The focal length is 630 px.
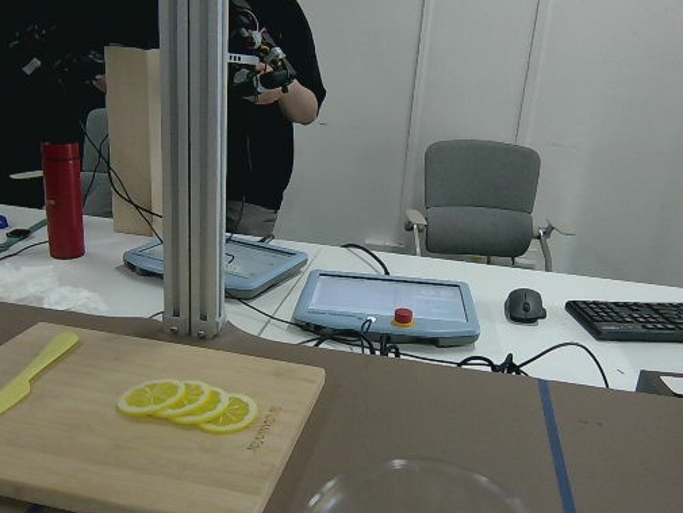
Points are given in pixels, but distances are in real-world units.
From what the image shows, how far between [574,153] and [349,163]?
0.898m

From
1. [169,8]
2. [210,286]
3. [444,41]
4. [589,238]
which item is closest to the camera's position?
[169,8]

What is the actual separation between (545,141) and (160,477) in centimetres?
227.3

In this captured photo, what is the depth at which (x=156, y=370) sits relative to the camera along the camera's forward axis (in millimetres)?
624

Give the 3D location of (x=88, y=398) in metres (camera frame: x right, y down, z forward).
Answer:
(-0.228, 0.129, 0.571)

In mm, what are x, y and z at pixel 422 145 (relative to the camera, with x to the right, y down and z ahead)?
(329, -449, 2530)

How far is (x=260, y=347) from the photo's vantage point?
70.7cm

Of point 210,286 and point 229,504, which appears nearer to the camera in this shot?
point 229,504

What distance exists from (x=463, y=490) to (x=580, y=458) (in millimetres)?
414

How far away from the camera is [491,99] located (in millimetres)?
2432

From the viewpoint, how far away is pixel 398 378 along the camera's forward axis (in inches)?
26.54

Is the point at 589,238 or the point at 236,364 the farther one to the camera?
the point at 589,238

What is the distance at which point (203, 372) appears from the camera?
626 mm

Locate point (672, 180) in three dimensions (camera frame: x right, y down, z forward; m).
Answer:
(1.304, -0.298, 2.425)

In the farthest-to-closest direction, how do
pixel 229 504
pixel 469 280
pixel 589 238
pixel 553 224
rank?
pixel 589 238, pixel 553 224, pixel 469 280, pixel 229 504

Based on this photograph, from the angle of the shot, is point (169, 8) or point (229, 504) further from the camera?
point (169, 8)

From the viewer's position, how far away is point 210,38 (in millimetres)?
613

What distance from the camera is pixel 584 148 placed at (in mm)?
2438

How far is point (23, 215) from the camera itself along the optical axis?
1.484 meters

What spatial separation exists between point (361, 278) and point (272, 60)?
0.516m

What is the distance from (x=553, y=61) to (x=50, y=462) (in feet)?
7.584

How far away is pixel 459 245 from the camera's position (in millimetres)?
2288

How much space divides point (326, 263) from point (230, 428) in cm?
76.6
